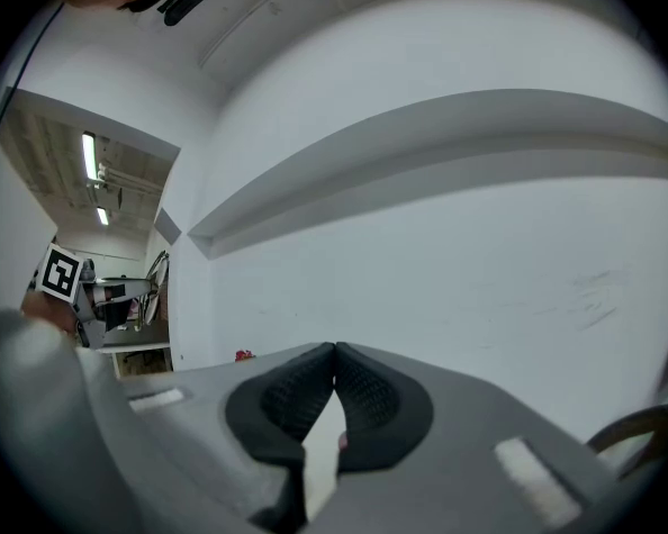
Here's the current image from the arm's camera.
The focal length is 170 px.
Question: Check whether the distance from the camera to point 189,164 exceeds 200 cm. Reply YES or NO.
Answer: NO

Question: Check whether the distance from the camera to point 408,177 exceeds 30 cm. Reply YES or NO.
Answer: YES

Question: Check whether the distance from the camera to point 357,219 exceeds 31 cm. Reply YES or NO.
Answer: YES

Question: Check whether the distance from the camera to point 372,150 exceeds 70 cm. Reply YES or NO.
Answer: NO

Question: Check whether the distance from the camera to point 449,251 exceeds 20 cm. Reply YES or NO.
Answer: YES

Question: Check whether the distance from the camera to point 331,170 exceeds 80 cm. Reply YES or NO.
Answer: NO

